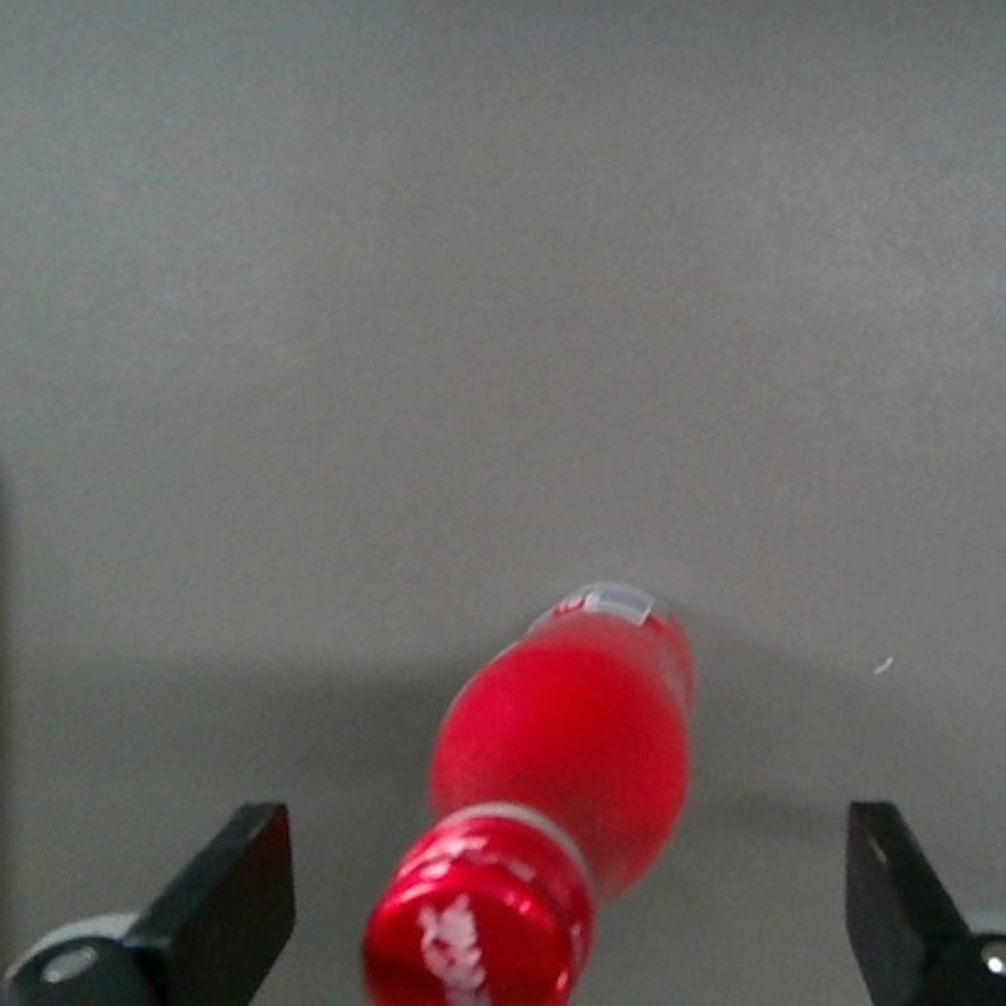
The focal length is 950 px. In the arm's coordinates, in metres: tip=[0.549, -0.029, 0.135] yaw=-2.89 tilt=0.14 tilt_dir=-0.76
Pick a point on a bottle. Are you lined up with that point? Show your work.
Bottle: pixel (561, 750)
Spot straight below the gripper: (559, 819)
Error right in the picture ≈ 0.001 m
Error up in the picture ≈ 0.011 m
Picture right, in the arm's axes = (cos(yaw), sin(yaw)) = (cos(-2.89), sin(-2.89)) = (-0.969, -0.249)
Picture up, in the arm's axes = (-sin(yaw), cos(yaw)) = (0.249, -0.969)
Move = error right × picture right + error up × picture up = 0.001 × (-0.969, -0.249) + 0.011 × (0.249, -0.969) = (0.002, -0.011) m
Goal = tip + move = (0.549, -0.029) + (0.002, -0.011) = (0.551, -0.040) m
Distance to move = √(0.002² + (-0.011)²) = 0.011 m
Lined up (within 0.02 m)? 0.011 < 0.02, so yes
